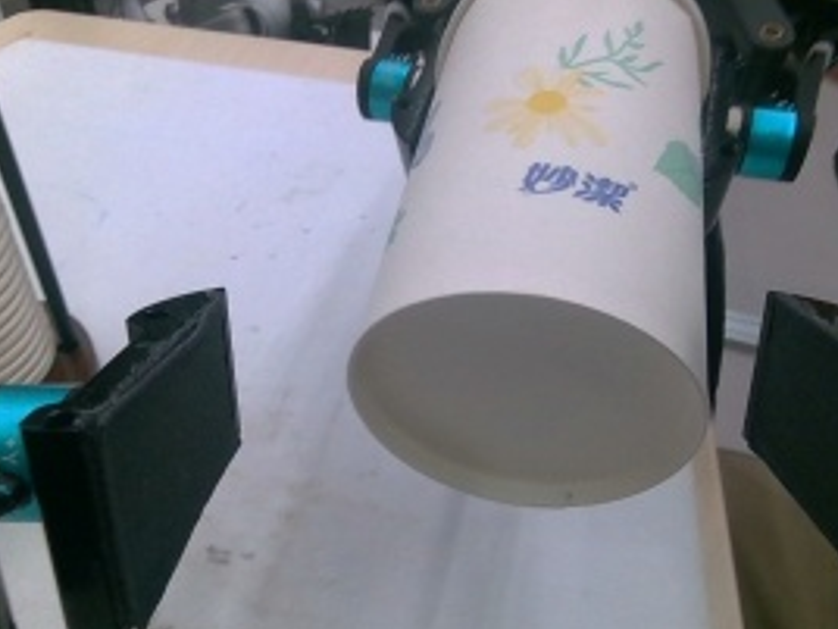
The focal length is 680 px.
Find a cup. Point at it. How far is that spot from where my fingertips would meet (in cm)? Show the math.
Where the fingertips would meet: pixel (489, 367), depth ≈ 11.4 cm
Cup: pixel (530, 358), depth ≈ 10.5 cm
Ahead = object depth - fingertip depth = 10.5 - 11.4 = -0.9 cm
Right of the fingertips ≈ 0.6 cm
Down from the fingertips ≈ -0.2 cm
Straight-line distance = √(ahead² + right² + down²) = √((-0.9)² + 0.6² + (-0.2)²) = 1.1 cm
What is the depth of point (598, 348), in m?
0.101
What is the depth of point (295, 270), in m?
0.342
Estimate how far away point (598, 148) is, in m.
0.115
